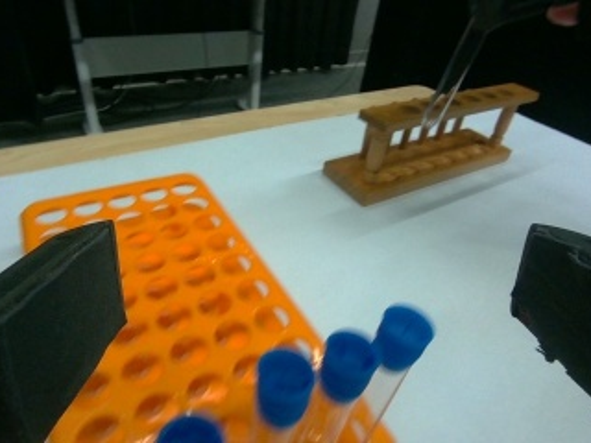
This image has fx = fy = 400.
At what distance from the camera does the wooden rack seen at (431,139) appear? 496 mm
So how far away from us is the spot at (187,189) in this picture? 356 mm
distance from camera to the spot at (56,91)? 1954 mm
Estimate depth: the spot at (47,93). 1927 mm
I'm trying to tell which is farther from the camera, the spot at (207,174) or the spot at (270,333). The spot at (207,174)
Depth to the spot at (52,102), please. 1897 mm
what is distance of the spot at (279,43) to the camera 2424 mm
